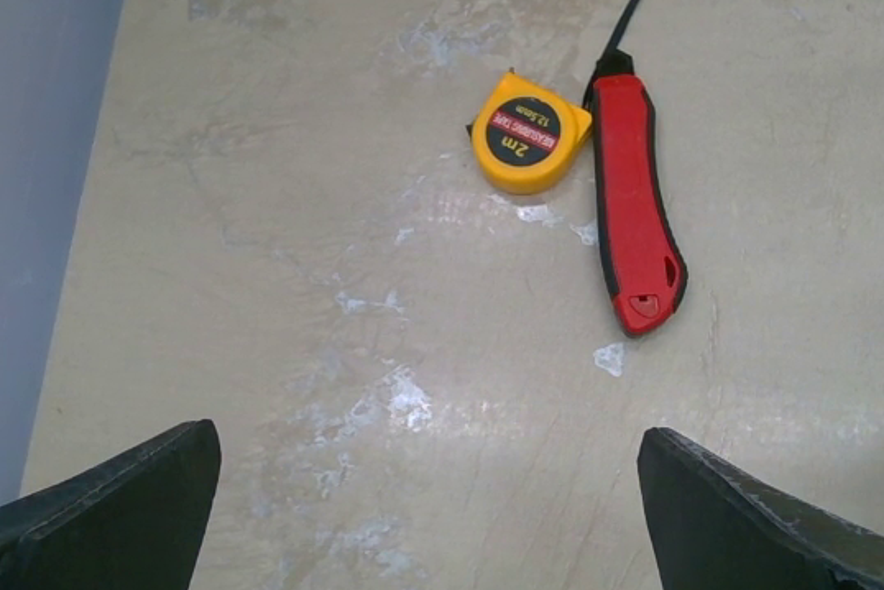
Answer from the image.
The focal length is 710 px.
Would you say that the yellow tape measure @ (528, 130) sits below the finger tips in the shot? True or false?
False.
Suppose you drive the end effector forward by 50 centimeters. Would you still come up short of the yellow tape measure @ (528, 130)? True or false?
False.
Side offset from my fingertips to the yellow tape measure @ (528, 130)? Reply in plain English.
For the fingers to line up with the yellow tape measure @ (528, 130), the hand should shift 42 millimeters right.
